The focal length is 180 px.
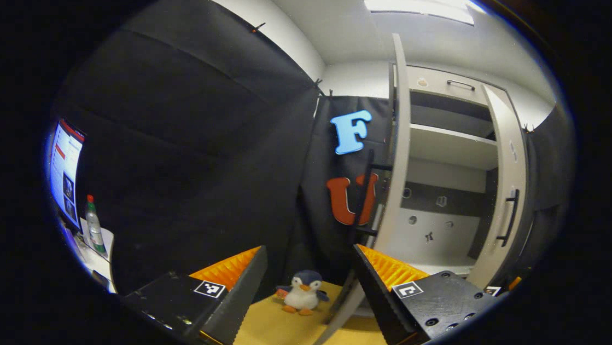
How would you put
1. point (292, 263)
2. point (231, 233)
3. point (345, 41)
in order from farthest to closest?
point (345, 41) > point (292, 263) > point (231, 233)

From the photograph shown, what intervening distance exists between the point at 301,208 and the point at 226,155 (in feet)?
2.114

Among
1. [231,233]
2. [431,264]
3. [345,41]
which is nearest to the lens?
[431,264]

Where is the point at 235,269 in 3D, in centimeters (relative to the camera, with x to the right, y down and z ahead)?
(-5.1, 7.9, 10.0)

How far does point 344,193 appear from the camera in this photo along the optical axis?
1042 millimetres

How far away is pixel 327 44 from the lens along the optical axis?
167.6cm

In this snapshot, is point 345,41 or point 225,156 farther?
point 345,41

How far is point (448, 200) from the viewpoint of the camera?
1.726 ft

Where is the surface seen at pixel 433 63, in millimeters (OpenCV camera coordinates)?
(1672, -1631, 1382)

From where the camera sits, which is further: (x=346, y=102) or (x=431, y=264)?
(x=346, y=102)

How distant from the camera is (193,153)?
1.836 ft

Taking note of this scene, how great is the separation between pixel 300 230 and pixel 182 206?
771mm

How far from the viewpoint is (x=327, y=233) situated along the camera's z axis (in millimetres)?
1053

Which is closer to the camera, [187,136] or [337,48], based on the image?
[187,136]

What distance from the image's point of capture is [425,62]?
1.444m

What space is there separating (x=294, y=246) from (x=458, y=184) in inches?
40.57

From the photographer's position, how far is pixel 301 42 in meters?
1.505

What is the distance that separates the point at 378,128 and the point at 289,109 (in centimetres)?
61.2

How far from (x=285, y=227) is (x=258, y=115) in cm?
77.9

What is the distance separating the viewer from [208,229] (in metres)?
0.648

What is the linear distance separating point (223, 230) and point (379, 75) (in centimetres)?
233.8

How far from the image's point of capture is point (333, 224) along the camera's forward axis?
1052 mm

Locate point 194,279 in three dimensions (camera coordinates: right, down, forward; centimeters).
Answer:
(-6.8, 7.2, 6.9)
